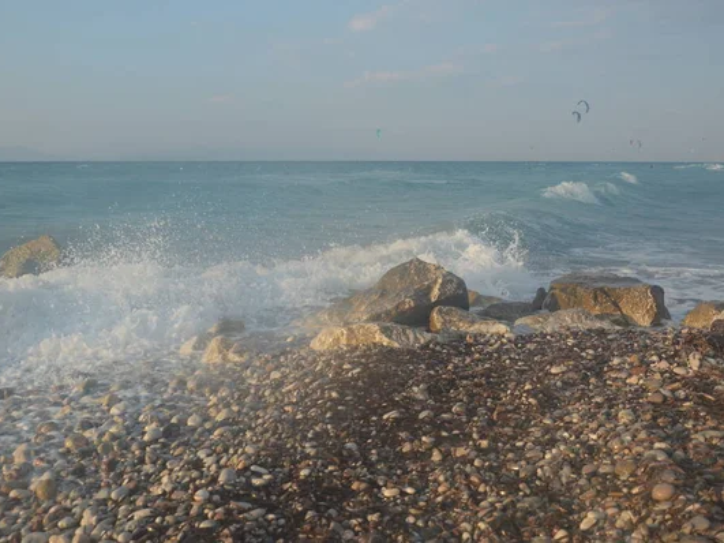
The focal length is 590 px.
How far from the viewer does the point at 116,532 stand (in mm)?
4289

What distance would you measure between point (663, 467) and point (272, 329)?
6820 millimetres

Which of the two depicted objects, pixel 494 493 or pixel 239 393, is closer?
pixel 494 493

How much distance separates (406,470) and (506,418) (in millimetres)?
1251

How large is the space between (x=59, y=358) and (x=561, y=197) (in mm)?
38744

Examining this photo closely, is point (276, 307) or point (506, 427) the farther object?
point (276, 307)

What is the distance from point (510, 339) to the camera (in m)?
7.88

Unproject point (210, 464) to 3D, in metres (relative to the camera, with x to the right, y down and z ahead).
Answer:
(-1.33, 1.70, 5.14)

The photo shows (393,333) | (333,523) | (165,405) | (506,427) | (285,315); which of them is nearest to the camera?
(333,523)

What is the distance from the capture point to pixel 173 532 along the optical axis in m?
4.24

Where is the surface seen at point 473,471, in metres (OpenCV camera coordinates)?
(0.90, 1.62, 4.76)

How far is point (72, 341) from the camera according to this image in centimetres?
863

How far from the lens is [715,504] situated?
3.90 metres

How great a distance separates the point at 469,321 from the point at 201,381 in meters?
3.86

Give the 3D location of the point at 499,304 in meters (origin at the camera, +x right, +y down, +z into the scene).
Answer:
(2.51, 0.61, 10.77)

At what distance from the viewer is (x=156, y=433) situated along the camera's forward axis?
18.9 feet

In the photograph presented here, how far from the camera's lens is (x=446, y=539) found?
4.05 metres

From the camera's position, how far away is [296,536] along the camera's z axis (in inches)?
163

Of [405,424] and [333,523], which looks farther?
[405,424]

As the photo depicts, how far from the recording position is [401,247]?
58.7 ft

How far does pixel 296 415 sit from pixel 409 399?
119 centimetres

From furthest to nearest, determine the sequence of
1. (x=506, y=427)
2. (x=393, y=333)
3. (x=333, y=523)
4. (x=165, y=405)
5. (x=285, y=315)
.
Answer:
(x=285, y=315) > (x=393, y=333) > (x=165, y=405) > (x=506, y=427) > (x=333, y=523)

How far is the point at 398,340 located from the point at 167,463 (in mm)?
3477
